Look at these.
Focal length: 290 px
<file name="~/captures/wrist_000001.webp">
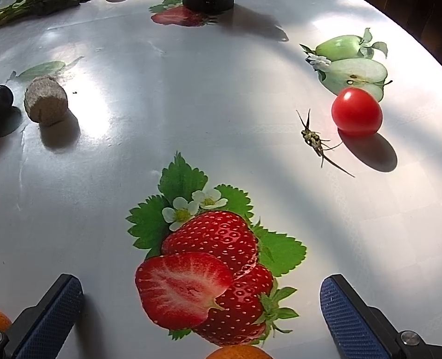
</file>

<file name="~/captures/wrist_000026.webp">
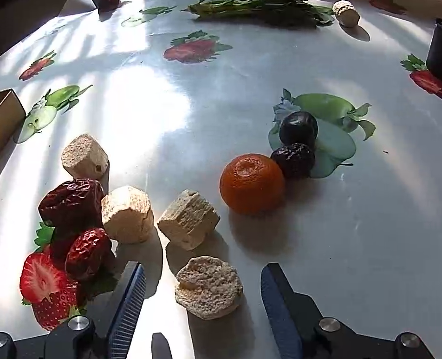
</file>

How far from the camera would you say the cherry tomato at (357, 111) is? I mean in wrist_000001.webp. Approximately 14.8 cm
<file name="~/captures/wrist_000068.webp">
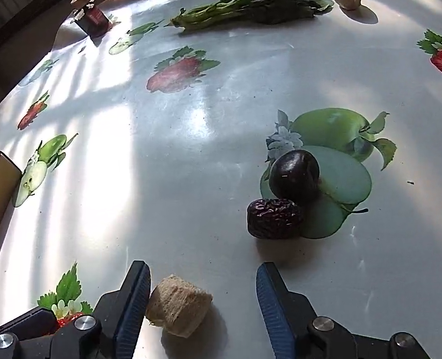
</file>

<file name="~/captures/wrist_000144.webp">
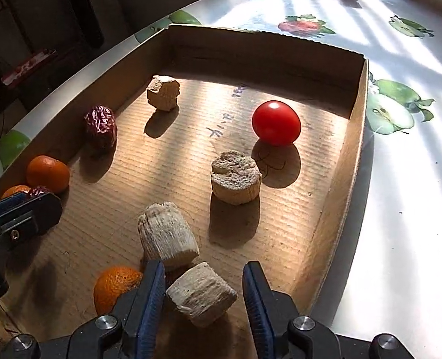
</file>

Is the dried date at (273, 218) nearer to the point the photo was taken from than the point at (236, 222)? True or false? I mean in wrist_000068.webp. True
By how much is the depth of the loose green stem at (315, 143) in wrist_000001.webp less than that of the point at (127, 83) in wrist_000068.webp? 12.4 cm
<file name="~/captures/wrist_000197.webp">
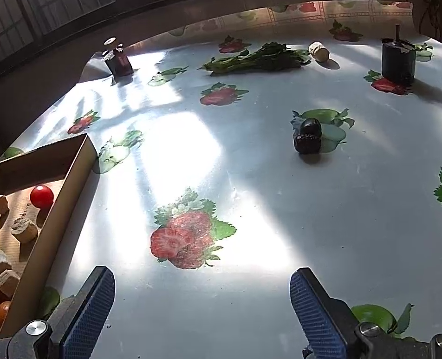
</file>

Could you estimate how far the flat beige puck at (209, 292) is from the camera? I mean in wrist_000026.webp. Approximately 10.7 cm
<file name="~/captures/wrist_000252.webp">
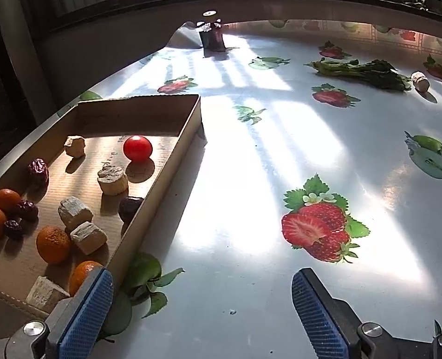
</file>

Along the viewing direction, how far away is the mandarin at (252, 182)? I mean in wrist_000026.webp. Approximately 13.7 cm
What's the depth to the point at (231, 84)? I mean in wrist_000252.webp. Approximately 45.5 cm
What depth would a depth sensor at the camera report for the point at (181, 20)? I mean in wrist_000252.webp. Approximately 129.9 cm
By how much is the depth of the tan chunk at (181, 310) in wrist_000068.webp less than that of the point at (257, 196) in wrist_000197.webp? 14.8 cm
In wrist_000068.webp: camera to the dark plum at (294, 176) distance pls Approximately 12.9 cm
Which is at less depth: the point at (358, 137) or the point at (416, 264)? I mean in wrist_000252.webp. The point at (416, 264)
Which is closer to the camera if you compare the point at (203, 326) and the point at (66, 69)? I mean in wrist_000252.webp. The point at (203, 326)
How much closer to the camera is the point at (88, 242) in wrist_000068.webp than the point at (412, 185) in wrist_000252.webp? 7.2 cm
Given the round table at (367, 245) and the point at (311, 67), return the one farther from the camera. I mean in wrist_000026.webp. The point at (311, 67)
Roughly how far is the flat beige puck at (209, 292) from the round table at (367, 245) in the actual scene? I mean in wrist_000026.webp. Approximately 8.7 cm
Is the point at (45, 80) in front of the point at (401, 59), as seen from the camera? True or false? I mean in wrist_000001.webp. True
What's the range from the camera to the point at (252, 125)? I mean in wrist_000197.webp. Approximately 34.2 cm
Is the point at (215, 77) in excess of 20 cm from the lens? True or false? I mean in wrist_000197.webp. True
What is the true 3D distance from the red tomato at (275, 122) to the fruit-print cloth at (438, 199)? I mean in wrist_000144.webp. Approximately 12.6 cm
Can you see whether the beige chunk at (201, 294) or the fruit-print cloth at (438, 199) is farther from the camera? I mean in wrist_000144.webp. The fruit-print cloth
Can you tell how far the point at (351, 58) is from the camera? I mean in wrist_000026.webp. Approximately 25.2 cm
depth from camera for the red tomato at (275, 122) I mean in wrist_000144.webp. Approximately 17.4 cm
